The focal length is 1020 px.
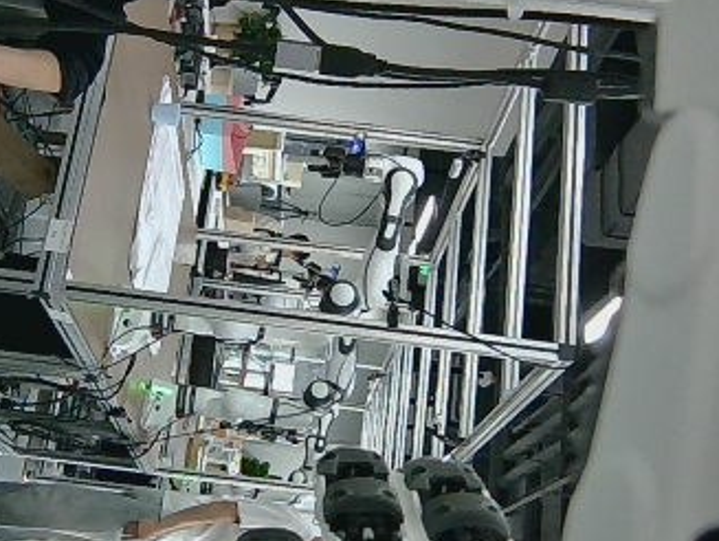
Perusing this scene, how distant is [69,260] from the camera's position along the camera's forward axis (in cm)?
225.7

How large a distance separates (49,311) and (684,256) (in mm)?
2339

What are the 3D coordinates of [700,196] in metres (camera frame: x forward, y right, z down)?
(0.102, 0.033, -0.007)

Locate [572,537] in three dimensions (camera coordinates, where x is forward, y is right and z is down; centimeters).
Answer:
(10.9, 2.2, 2.8)

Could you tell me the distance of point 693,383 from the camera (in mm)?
98

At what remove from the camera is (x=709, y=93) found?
104 millimetres

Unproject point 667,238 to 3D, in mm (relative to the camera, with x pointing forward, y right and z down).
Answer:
(104, 30, -3)

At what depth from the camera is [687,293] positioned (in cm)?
10.0

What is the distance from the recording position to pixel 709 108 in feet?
0.341

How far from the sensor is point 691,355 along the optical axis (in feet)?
0.322

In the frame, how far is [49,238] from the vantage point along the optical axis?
223.2cm

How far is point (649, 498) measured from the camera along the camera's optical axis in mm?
99

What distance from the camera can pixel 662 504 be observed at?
0.322ft
